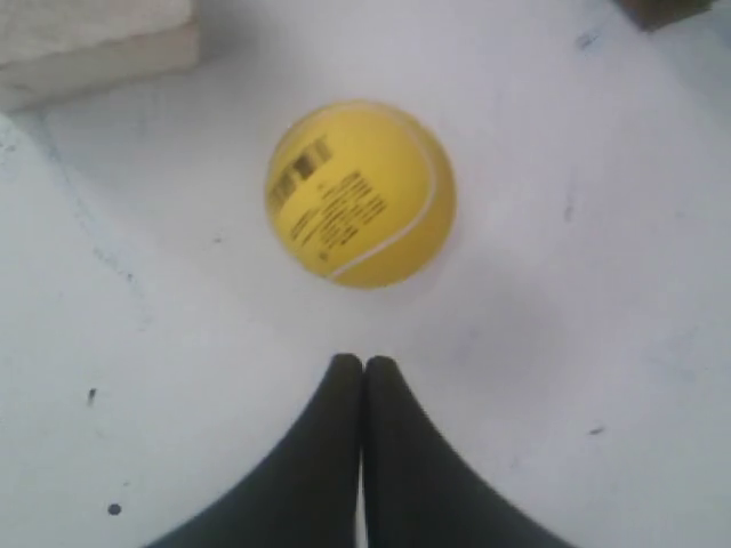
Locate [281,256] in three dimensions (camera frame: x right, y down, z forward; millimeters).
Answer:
(-30, 2, 204)

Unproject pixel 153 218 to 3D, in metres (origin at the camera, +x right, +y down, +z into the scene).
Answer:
(-0.071, -0.010, 0.190)

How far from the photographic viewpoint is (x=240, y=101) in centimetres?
19.4

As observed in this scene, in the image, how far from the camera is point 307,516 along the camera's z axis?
0.064 m

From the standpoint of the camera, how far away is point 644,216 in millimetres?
249

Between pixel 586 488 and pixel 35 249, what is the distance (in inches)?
9.53

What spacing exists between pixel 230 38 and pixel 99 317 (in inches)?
4.07

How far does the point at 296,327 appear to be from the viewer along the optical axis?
0.682 ft

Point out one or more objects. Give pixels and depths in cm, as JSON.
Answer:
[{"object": "yellow tennis ball", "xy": [361, 192], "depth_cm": 15.4}]

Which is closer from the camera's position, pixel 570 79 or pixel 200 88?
pixel 200 88

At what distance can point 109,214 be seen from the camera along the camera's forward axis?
0.186 metres

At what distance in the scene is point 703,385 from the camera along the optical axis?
269 millimetres

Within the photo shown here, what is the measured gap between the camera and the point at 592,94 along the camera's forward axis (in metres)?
0.235

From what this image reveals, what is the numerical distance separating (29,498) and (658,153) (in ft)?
0.907

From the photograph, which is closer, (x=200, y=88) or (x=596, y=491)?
(x=200, y=88)

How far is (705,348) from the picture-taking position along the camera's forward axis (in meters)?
0.267

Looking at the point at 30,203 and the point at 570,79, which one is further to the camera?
the point at 570,79

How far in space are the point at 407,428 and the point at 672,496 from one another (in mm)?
247
